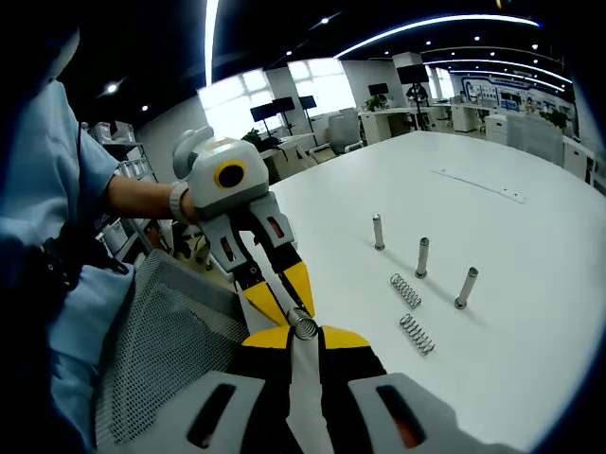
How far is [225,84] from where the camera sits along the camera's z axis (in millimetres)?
3405

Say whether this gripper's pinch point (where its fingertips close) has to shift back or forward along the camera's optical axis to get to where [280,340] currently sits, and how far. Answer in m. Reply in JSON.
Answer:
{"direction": "back", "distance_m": 0.039}

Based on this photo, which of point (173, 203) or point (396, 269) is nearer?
point (173, 203)

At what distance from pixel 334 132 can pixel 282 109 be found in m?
2.400

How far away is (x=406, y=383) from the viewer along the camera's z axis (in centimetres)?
4.6

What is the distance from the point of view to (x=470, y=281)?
0.150m

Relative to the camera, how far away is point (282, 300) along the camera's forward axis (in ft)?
0.909

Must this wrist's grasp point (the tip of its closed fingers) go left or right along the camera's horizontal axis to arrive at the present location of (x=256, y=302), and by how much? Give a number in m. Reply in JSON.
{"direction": "left", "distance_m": 0.045}

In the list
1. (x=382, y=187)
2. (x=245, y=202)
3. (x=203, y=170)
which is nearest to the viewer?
(x=203, y=170)

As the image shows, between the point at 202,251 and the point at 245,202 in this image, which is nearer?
the point at 245,202

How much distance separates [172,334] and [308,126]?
5100mm

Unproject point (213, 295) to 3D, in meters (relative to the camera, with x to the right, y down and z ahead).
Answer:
(-0.153, 0.103, 0.289)

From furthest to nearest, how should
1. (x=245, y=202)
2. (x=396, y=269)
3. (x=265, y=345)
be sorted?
(x=396, y=269) → (x=245, y=202) → (x=265, y=345)

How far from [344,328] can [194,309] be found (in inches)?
8.50

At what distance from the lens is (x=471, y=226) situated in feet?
0.871

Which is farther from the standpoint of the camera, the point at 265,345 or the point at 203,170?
the point at 203,170

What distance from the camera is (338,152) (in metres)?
2.179

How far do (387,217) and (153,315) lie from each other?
420 millimetres

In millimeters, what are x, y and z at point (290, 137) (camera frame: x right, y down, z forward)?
(-221, -1270, 2436)

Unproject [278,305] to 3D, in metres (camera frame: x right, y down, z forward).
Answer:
(-0.023, 0.059, 0.152)

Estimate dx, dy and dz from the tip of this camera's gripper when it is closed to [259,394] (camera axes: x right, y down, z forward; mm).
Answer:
(-19, -11, -80)

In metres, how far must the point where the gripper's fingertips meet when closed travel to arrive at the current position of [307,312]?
0.030

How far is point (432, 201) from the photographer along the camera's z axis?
0.361 meters

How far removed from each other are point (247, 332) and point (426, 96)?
479.8cm

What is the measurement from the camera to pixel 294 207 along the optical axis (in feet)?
1.736

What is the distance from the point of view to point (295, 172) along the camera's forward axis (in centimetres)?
289.5

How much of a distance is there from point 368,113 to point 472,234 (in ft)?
12.797
